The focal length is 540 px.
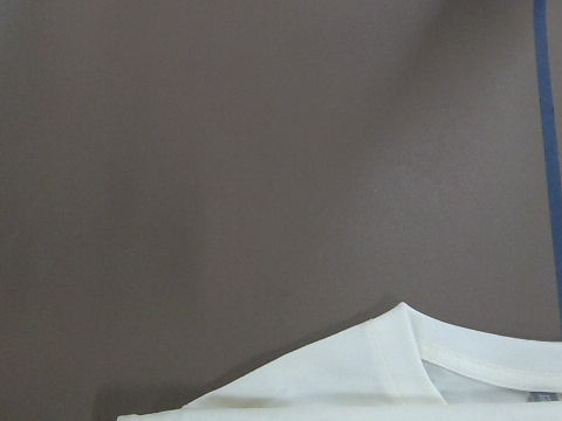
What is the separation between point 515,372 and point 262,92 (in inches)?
8.80

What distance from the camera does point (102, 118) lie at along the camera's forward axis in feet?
1.062

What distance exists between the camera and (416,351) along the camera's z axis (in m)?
0.310

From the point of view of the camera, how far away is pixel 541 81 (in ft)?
1.291

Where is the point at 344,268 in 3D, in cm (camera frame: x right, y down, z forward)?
(3.7, 3.4, 32.0)

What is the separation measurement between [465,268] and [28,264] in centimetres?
25.1

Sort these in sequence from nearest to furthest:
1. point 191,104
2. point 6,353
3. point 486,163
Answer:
1. point 6,353
2. point 191,104
3. point 486,163

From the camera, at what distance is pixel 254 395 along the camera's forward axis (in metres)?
0.286

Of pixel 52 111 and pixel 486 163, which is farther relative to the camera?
pixel 486 163

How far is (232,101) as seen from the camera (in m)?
0.344

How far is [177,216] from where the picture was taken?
12.27 inches

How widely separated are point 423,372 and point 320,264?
0.082 metres

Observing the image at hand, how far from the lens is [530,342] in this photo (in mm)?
324

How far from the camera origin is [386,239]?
0.331 m

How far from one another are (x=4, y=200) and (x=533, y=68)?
0.361m

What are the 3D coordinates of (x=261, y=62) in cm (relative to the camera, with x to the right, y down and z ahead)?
(-1.3, -9.7, 35.7)

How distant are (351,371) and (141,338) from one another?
0.116 m

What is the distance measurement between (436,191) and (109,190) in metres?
0.200

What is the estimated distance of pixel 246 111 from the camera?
34.3cm

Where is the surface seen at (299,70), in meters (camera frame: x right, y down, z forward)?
(0.012, -0.092, 0.360)

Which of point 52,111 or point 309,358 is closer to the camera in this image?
point 309,358

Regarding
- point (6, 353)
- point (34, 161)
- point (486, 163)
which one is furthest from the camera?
point (486, 163)

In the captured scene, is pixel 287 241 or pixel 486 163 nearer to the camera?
pixel 287 241
